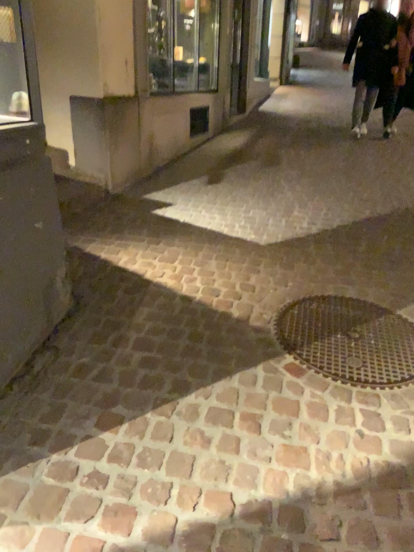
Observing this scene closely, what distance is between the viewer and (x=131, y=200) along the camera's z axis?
3.74m

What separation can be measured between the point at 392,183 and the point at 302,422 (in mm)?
3063

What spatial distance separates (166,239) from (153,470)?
1804 millimetres

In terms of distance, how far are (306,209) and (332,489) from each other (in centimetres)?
255

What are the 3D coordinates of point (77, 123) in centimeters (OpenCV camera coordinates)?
(-109, -125, 389)

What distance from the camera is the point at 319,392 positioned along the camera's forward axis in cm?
182

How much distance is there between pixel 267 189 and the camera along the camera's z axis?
3.94 metres

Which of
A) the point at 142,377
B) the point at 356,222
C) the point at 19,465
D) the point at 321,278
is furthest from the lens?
the point at 356,222

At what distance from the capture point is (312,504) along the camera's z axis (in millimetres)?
1398

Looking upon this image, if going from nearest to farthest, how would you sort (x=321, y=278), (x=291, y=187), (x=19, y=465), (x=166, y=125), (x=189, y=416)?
(x=19, y=465)
(x=189, y=416)
(x=321, y=278)
(x=291, y=187)
(x=166, y=125)

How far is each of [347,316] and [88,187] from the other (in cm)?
256

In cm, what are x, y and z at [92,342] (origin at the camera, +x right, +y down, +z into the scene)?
(-50, 32, 203)

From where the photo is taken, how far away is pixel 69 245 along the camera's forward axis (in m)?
2.88

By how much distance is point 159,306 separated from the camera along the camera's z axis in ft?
7.58

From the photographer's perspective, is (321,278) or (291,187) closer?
(321,278)

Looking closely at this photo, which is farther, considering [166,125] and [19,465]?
[166,125]

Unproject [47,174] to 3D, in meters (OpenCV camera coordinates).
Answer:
(-0.69, -0.41, 2.00)

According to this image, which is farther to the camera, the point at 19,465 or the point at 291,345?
the point at 291,345

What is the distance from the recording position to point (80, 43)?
12.0ft

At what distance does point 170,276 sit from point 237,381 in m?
0.91

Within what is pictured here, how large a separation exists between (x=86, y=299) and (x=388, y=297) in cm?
156

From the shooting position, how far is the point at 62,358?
6.37 ft

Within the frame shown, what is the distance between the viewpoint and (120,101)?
371 cm
